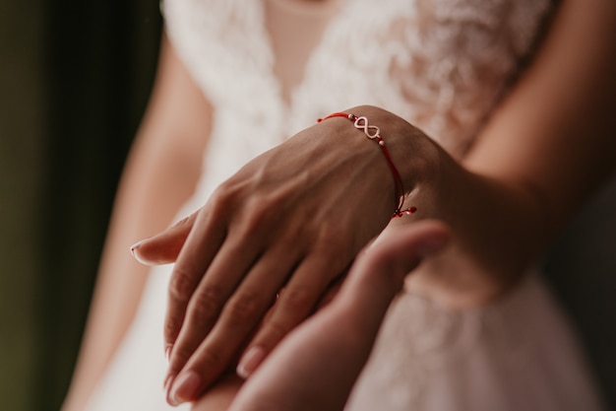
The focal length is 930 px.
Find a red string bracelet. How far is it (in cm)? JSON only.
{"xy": [381, 143], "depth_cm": 40.6}
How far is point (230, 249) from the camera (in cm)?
38.4
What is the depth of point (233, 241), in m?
0.38
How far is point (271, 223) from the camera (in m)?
0.39
